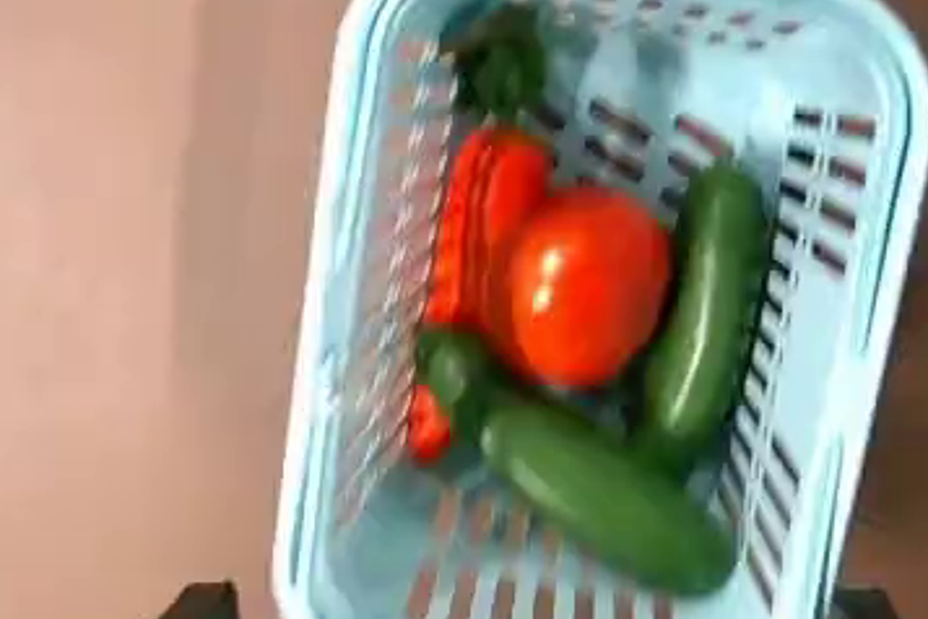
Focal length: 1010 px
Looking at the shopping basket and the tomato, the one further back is the tomato.
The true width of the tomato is 7.2 centimetres.
